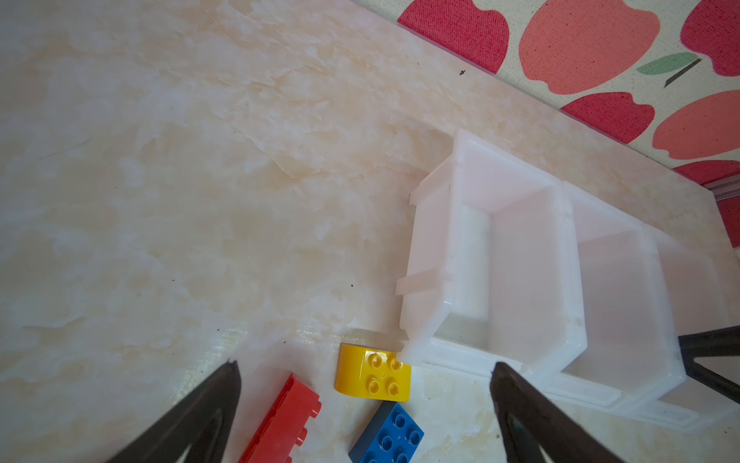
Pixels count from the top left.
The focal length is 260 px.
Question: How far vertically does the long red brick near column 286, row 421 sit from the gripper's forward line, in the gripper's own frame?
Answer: 8.8 cm down

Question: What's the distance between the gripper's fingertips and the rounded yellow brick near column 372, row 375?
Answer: 11.8 cm

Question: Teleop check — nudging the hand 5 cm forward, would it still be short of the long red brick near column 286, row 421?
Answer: no

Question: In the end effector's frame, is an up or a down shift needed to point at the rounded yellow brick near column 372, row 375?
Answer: down

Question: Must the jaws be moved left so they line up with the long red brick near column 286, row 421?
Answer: yes

